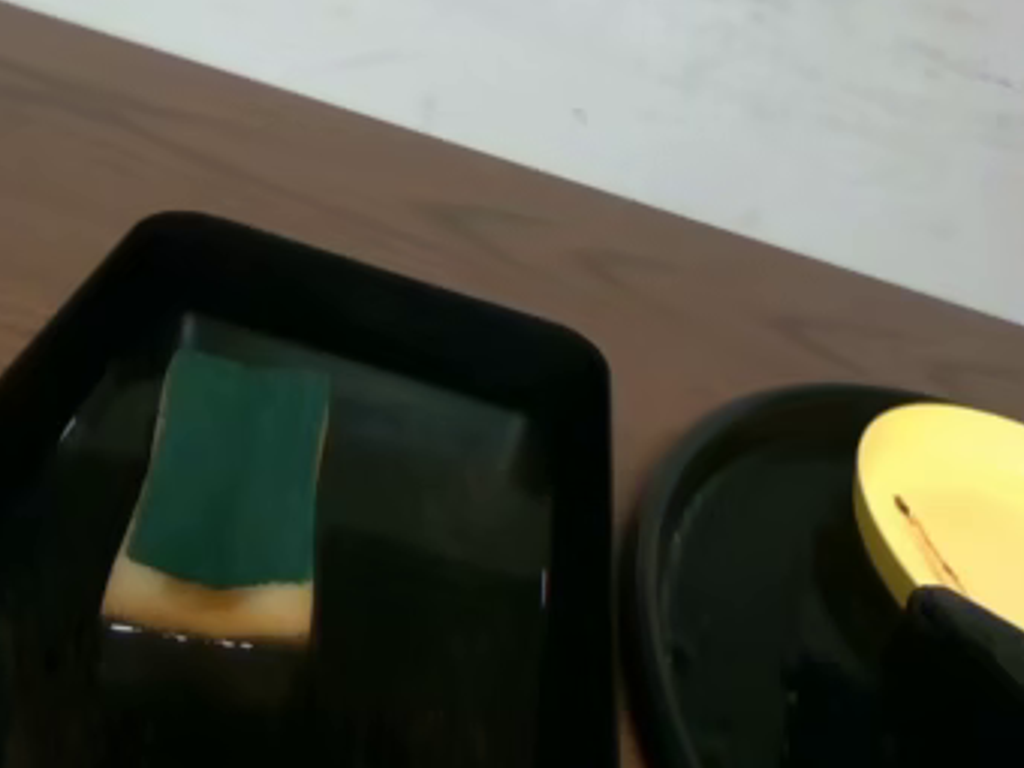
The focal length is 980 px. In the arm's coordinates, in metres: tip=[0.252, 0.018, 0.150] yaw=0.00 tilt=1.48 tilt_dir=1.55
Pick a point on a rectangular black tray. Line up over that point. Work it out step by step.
Rectangular black tray: at (447, 721)
Spot straight below the gripper: below the image
Error right in the image ≈ 0.046 m
Error up in the image ≈ 0.107 m
Image right, in the arm's axes = (cos(yaw), sin(yaw)) = (cos(0.00), sin(0.00)) = (1.000, 0.000)
Image up, in the arm's axes = (-sin(yaw), cos(yaw)) = (0.000, 1.000)
Move = error right × image right + error up × image up = 0.046 × (1.000, 0.000) + 0.107 × (0.000, 1.000) = (0.046, 0.107) m
Target = tip + move = (0.252, 0.018) + (0.046, 0.107) = (0.298, 0.125) m
Length of the move = √(0.046² + 0.107²) = 0.116 m
Lined up already (within 0.02 m)? 0.116 ≥ 0.02, so no
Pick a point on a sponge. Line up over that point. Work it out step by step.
Sponge: at (212, 576)
Spot straight below the gripper: below the image
Error right in the image ≈ -0.027 m
Error up in the image ≈ 0.118 m
Image right, in the arm's axes = (cos(yaw), sin(yaw)) = (cos(0.00), sin(0.00)) = (1.000, 0.000)
Image up, in the arm's axes = (-sin(yaw), cos(yaw)) = (0.000, 1.000)
Move = error right × image right + error up × image up = -0.027 × (1.000, 0.000) + 0.118 × (0.000, 1.000) = (-0.027, 0.118) m
Target = tip + move = (0.252, 0.018) + (-0.027, 0.118) = (0.225, 0.136) m
Length of the move = √((-0.027)² + 0.118²) = 0.121 m
Lined up already (within 0.02 m)? 0.121 ≥ 0.02, so no
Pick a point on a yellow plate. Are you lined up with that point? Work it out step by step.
Yellow plate: at (1001, 516)
Spot straight below the gripper: below the image
Error right in the image ≈ 0.297 m
Error up in the image ≈ 0.252 m
Image right, in the arm's axes = (cos(yaw), sin(yaw)) = (cos(0.00), sin(0.00)) = (1.000, 0.000)
Image up, in the arm's axes = (-sin(yaw), cos(yaw)) = (0.000, 1.000)
Move = error right × image right + error up × image up = 0.297 × (1.000, 0.000) + 0.252 × (0.000, 1.000) = (0.297, 0.252) m
Target = tip + move = (0.252, 0.018) + (0.297, 0.252) = (0.549, 0.270) m
Length of the move = √(0.297² + 0.252²) = 0.390 m
Lined up (within 0.02 m)? 0.390 ≥ 0.02, so no
